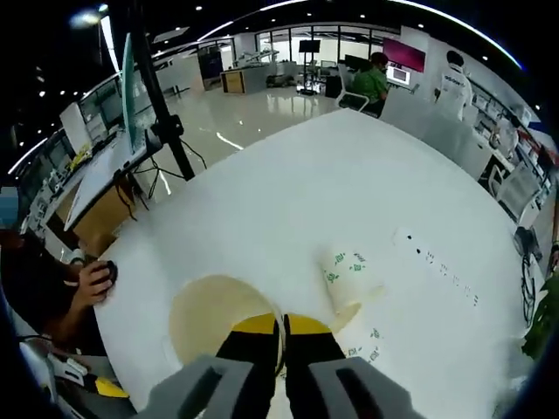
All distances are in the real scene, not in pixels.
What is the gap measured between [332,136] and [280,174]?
0.265m

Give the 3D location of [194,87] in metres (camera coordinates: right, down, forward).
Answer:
(-2.704, -4.321, 4.114)

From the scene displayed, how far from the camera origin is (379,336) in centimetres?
16.0

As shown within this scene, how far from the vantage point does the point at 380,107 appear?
1465 mm

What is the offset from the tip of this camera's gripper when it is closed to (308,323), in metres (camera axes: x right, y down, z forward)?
(0.005, 0.003, -0.032)

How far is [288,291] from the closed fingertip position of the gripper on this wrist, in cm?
13.8

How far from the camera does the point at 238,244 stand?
12.24 inches

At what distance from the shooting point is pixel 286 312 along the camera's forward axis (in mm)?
240

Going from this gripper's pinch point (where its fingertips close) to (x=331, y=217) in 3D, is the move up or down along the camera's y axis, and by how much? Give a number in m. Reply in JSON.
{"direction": "up", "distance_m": 0.069}

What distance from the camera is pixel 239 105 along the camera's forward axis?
3.103 m

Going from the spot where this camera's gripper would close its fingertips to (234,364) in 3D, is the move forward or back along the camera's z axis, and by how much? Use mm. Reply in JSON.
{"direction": "back", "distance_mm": 74}

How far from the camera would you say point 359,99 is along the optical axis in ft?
4.844

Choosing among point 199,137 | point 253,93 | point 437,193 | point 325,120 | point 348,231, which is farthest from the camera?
point 253,93

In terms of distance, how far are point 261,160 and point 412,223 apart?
397mm

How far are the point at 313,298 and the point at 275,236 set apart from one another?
0.124 metres

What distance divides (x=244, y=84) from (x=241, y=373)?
4673 millimetres

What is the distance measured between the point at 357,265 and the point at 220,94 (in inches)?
216.68

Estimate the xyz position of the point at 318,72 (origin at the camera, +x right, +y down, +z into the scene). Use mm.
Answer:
(924, -3720, 3250)

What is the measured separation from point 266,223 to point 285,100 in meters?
3.696

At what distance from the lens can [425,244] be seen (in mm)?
285

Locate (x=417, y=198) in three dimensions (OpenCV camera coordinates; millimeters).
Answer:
(341, -65, 360)

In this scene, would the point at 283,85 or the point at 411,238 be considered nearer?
the point at 411,238

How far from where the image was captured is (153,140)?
303mm

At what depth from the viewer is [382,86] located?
1310 millimetres

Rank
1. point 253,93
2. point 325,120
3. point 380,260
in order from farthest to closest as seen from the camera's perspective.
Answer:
point 253,93, point 325,120, point 380,260

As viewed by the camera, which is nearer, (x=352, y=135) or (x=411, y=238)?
(x=411, y=238)

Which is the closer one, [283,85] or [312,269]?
[312,269]
